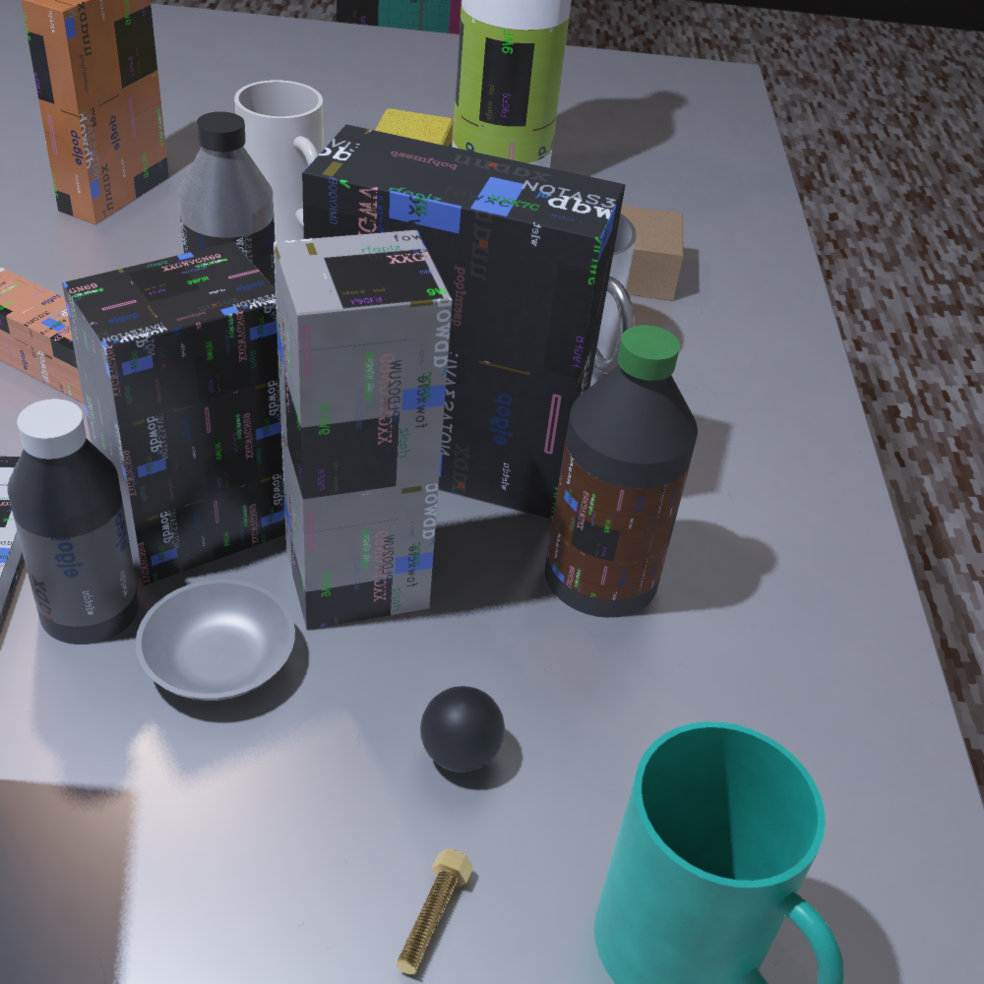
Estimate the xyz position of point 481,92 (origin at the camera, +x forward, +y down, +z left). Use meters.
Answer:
(0.983, -0.328, 0.008)

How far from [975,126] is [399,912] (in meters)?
3.179

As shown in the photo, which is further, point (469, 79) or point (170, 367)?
point (469, 79)

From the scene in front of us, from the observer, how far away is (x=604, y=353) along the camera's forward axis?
857mm

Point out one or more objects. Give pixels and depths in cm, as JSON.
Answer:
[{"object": "box", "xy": [185, 402], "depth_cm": 62.2}]

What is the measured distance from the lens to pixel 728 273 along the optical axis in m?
0.996

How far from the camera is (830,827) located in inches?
23.92

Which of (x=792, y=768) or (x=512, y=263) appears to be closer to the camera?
(x=792, y=768)

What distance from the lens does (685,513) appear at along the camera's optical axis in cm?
77.3

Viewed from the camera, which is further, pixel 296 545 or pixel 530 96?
pixel 530 96

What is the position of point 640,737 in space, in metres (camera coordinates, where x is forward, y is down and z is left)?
(0.639, 0.131, -0.079)

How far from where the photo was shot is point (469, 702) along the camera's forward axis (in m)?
0.593

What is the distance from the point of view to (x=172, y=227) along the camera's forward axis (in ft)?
3.198

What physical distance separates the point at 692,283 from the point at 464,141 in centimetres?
23.1

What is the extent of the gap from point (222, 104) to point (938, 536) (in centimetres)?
136.8

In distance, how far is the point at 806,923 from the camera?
1.514 ft

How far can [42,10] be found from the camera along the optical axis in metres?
0.860

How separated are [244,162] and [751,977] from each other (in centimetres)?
56.7
